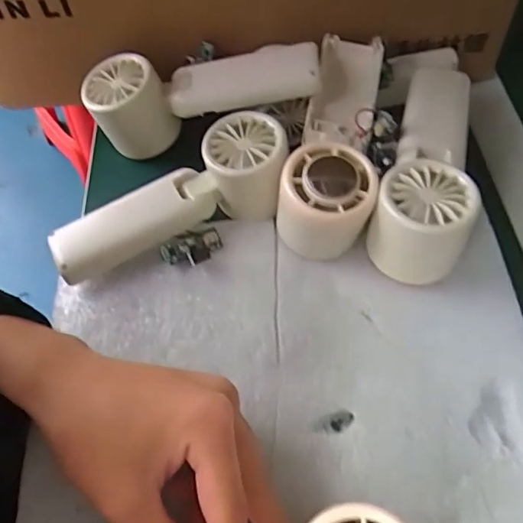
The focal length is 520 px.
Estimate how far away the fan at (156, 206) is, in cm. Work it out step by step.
Opposite edges: (48, 237), (288, 153)
True span ≈ 16.3 cm
Span in pixels = √((288 - 48)² + (237 - 153)²) = 254 px
Distance from the camera = focal length · true span / span in pixels = 520 · 16.3 / 254 = 33.4 cm
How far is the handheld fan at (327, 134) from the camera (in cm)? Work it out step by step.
Opposite edges: (338, 37), (314, 260)
True span ≈ 15.1 cm
Span in pixels = √((338 - 314)² + (260 - 37)²) = 224 px
Distance from the camera = focal length · true span / span in pixels = 520 · 15.1 / 224 = 35.1 cm
